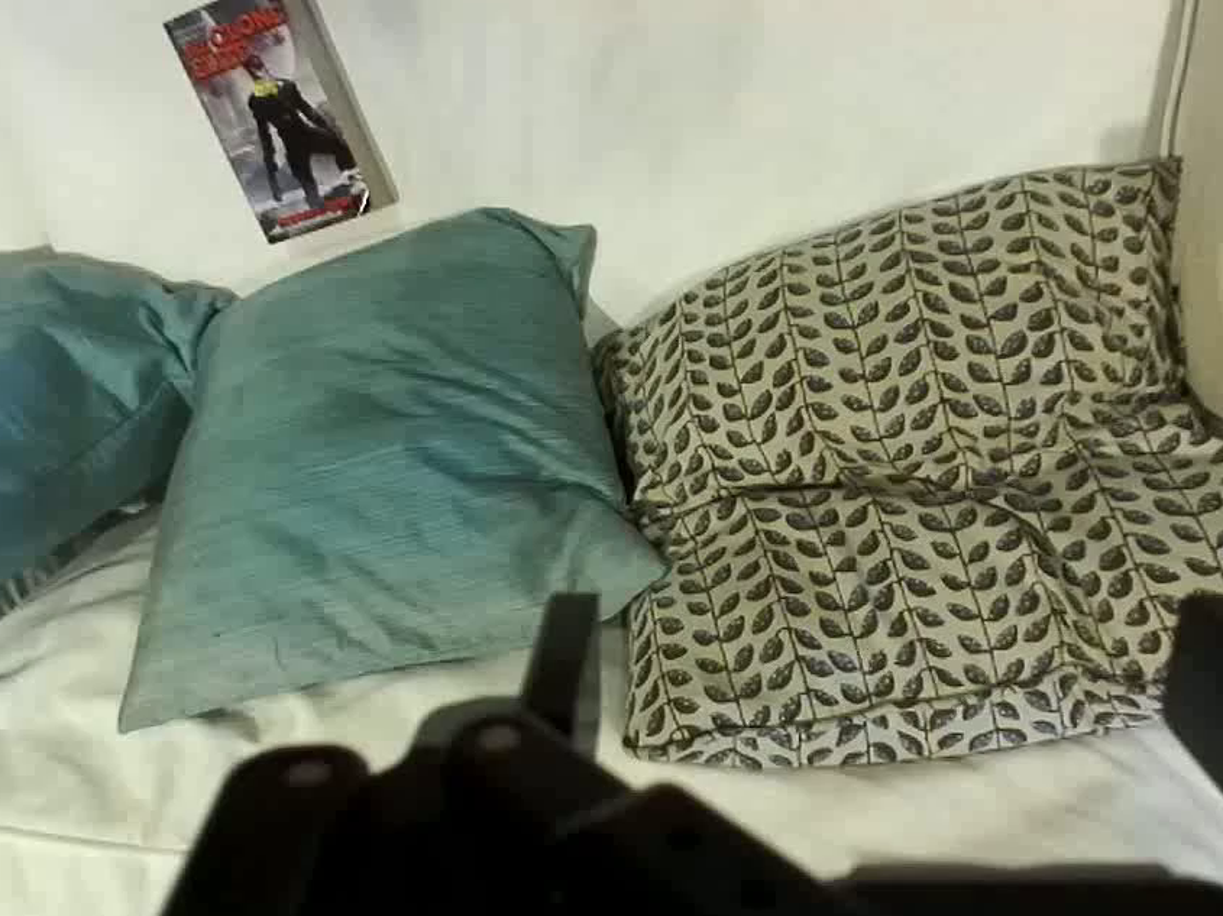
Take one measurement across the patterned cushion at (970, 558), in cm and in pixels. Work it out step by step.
Physical size ≈ 36.3 cm
Opposite edges: (870, 217), (1024, 743)
Apparent size = √((1024 − 870)² + (743 − 217)²) = 548 px
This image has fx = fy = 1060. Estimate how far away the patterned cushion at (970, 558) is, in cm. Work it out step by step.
Distance = focal length × physical size / apparent size = 1060 × 36.3 / 548 = 70.2 cm
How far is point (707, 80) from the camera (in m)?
0.676
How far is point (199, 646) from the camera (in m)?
0.666
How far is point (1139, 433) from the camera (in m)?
0.694
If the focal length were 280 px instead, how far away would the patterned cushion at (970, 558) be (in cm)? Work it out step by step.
Distance = focal length × physical size / apparent size = 280 × 36.3 / 548 = 18.5 cm
